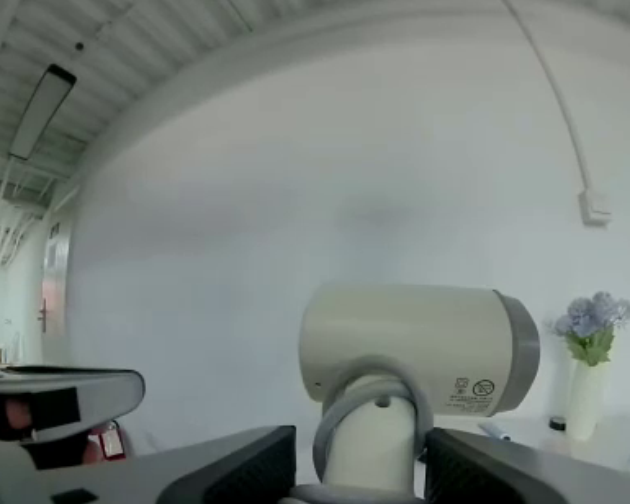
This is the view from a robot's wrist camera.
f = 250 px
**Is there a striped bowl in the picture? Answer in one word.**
No

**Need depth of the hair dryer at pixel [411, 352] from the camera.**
3.8 inches.

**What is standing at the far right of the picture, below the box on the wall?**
A white vase of flowers

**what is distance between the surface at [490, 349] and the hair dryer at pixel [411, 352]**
1.5 inches.

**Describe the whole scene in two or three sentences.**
A gripper with dark pads holds an off-white hair dryer by its handle, with a grey cord looped around it. Behind it is a plain white wall, with a white vase of bluish-purple flowers on the right. A door is at the far left, under a ribbed ceiling with a long light fixture.

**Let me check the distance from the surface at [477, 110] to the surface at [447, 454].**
35.4 inches.

